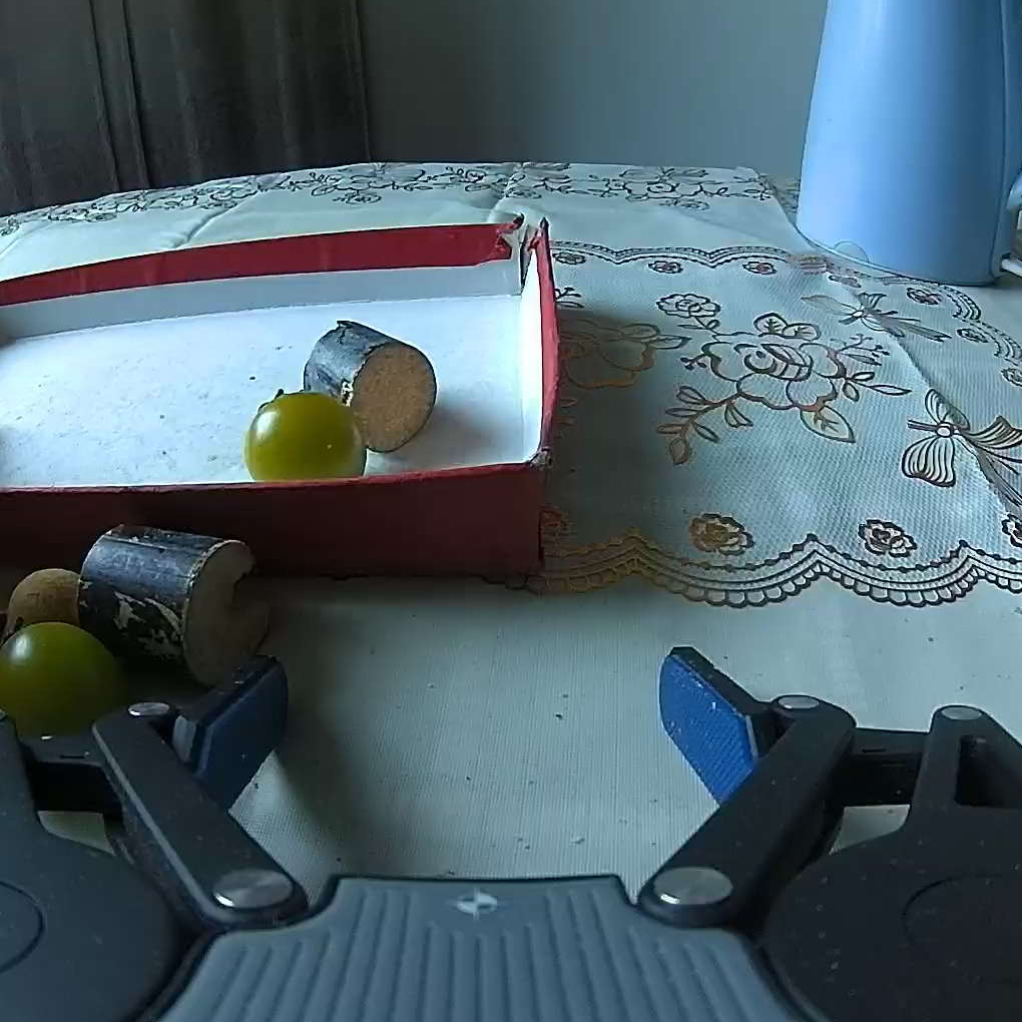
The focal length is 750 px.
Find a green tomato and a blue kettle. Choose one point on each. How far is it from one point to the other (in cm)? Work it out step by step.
Green tomato: at (300, 434), depth ≈ 19.8 cm
Blue kettle: at (918, 176), depth ≈ 35.1 cm
Offset across the image ≈ 34.5 cm
Depth offset = 35.1 − 19.8 = 15.3 cm
Straight-line distance = √(offset across the image² + depth offset²) = √(34.5² + 15.3²) = 37.7 cm
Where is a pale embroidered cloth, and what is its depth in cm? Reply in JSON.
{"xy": [895, 497], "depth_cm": 21.1}
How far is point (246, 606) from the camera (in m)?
0.172
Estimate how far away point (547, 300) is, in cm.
25.1
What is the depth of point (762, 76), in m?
0.910
